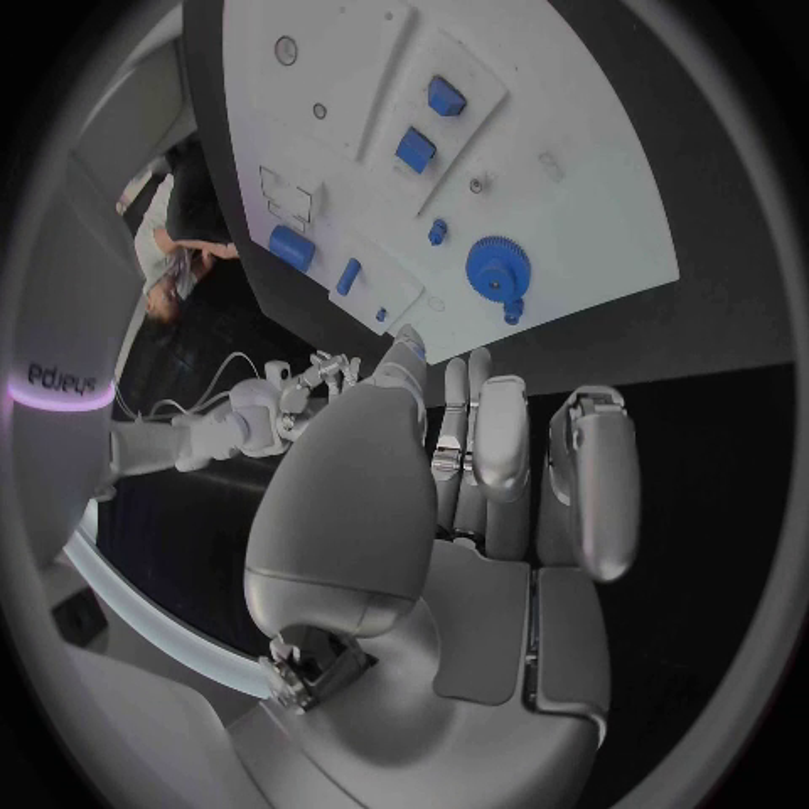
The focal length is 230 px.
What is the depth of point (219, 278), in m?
1.052
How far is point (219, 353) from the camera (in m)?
1.071
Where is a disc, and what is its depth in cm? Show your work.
Position in the image: (496, 272)
Opposite edges: (498, 238), (498, 300)
Size in pixels = 300 - 238 = 62 px
Real size ≈ 4.7 cm
Depth = focal length × real size / size in pixels = 230 × 4.7 / 62 = 17.4 cm
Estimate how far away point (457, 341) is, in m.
0.333
